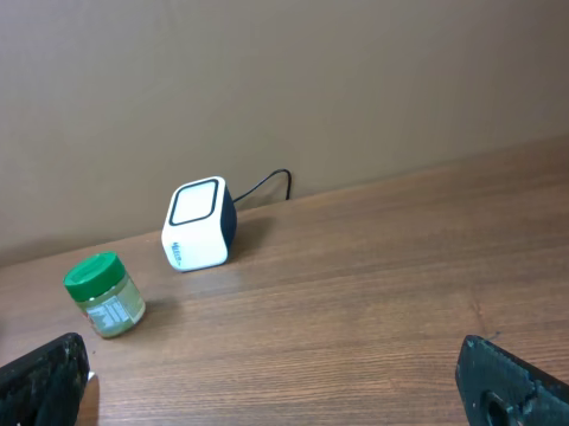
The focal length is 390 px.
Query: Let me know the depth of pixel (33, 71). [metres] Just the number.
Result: 0.603
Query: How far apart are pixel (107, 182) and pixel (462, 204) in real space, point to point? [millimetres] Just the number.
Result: 579
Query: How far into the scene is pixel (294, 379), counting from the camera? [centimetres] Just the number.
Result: 31.9
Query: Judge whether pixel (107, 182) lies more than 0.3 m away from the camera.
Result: yes
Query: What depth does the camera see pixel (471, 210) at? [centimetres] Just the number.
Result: 46.2
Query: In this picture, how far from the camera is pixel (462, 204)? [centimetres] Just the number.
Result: 47.8
